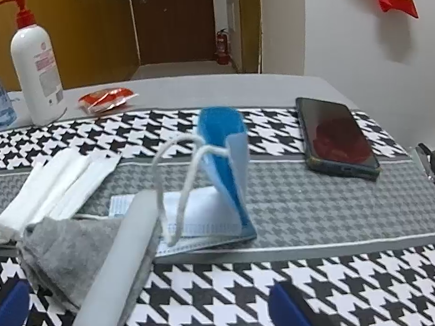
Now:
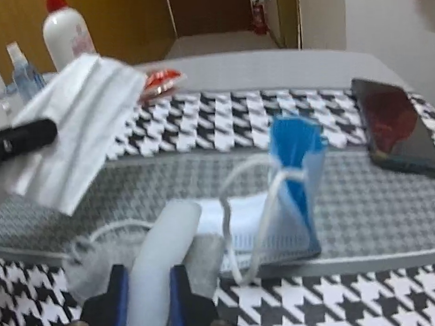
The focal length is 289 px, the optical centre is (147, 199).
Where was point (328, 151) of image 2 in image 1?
[264, 158]
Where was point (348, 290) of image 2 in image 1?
[279, 274]
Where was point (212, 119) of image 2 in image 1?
[158, 132]
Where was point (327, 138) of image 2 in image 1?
[265, 148]
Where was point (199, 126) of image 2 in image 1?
[145, 138]
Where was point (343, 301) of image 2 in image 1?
[274, 284]
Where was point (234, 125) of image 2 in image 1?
[178, 137]
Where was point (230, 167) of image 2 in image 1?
[169, 172]
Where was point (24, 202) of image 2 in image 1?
out of view
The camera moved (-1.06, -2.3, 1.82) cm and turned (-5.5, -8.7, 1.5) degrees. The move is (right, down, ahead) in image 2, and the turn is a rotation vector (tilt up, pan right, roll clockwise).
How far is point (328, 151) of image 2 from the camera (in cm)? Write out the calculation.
In image 1: (264, 158)
Lens distortion: too large to triangulate
Depth by eye ≈ 21.0 cm
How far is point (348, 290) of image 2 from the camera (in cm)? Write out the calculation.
In image 1: (279, 274)
Lens distortion: too large to triangulate
Depth by eye ≈ 12.9 cm
